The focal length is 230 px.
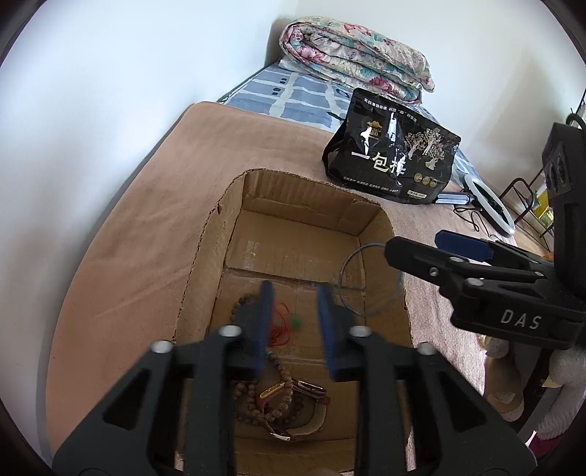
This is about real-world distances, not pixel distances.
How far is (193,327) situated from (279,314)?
0.08 meters

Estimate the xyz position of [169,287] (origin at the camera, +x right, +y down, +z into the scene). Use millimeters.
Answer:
(-120, 55, 190)

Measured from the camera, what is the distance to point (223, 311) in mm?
190

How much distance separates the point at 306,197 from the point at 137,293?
20.6 centimetres

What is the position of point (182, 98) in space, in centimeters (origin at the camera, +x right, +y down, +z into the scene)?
(-21.0, -25.0, 33.6)

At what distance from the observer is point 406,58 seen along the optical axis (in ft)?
2.21

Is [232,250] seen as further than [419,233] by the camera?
No

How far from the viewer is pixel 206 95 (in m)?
0.43

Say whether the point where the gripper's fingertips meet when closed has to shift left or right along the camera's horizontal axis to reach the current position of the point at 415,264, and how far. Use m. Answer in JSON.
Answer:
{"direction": "right", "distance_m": 0.066}

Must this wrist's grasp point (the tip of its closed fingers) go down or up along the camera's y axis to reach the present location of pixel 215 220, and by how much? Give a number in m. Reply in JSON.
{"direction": "up", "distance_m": 0.044}

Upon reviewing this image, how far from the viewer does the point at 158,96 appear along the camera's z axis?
26.1cm

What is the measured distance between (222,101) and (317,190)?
1.406 feet

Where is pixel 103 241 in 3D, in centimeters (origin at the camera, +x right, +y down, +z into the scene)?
(-21.7, 1.3, 19.0)

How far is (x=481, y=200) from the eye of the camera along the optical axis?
0.46m

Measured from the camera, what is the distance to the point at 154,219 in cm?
22.8

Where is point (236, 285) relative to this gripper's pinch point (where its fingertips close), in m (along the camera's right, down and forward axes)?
(-0.055, 0.017, 0.077)

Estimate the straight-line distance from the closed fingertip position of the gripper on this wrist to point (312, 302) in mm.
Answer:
95

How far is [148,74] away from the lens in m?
0.21

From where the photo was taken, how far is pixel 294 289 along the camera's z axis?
220 millimetres

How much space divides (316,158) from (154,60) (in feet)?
1.05

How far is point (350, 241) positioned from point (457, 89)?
5.548ft

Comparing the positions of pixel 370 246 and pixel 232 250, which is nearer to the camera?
pixel 232 250

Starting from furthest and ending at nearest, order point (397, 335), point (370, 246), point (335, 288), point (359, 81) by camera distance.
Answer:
point (359, 81)
point (370, 246)
point (335, 288)
point (397, 335)

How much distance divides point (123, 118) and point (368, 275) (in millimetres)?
370

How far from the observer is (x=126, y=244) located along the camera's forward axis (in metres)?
0.20

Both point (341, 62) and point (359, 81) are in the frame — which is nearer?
point (341, 62)

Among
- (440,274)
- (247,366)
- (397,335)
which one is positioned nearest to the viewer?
(247,366)
